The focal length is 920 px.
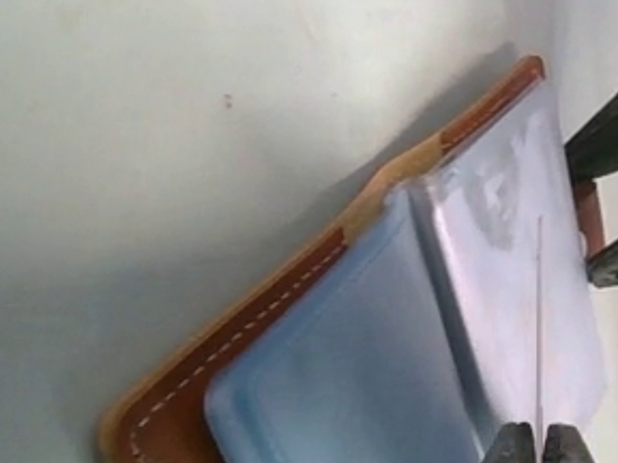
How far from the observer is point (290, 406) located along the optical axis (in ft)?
0.47

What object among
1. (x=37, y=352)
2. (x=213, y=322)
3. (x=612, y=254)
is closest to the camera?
(x=37, y=352)

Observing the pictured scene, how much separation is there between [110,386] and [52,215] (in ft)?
0.08

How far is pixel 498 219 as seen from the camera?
0.660ft

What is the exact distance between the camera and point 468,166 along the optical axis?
0.19 meters

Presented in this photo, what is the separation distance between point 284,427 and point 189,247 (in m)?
0.03

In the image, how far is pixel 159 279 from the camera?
0.14m

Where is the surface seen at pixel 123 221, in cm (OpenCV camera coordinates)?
(-2.4, -0.1, 13.4)

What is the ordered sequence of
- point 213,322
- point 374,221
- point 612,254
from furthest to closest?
point 612,254, point 374,221, point 213,322

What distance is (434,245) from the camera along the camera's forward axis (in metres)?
0.18

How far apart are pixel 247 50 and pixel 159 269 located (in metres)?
0.04

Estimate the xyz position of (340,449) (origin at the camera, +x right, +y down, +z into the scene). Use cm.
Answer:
(0.5, 3.6, 15.4)

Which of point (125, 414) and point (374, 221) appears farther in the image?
point (374, 221)

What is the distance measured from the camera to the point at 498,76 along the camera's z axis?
0.23 m

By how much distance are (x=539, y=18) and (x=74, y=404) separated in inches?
7.13

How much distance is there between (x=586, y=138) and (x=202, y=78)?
12.7cm

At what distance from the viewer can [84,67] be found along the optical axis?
0.13m

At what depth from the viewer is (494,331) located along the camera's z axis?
0.20 meters

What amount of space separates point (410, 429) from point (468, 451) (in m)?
0.03

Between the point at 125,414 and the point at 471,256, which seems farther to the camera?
the point at 471,256

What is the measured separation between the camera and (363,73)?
18.4cm

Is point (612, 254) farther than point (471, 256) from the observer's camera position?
Yes

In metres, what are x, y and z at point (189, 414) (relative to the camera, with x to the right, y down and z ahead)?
(-0.016, 0.026, 0.135)
